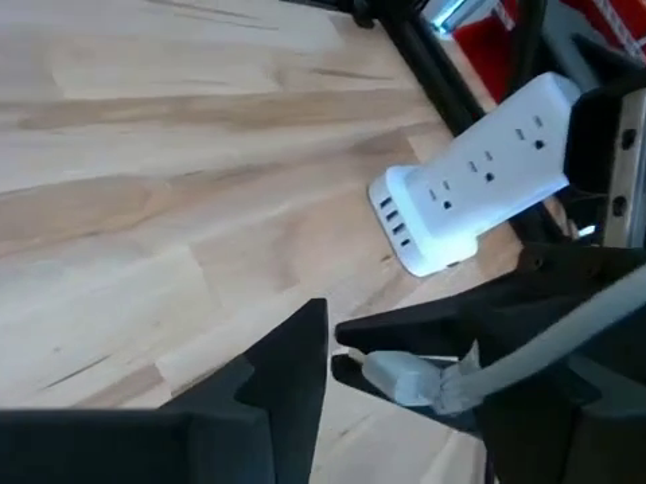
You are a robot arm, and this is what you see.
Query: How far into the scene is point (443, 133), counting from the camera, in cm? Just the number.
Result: 46.4
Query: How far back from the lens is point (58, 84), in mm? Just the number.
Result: 222
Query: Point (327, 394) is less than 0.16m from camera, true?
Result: No
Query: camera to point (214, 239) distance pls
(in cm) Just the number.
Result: 23.5
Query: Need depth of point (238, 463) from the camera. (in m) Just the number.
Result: 0.045
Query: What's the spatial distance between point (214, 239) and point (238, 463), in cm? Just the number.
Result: 19.8
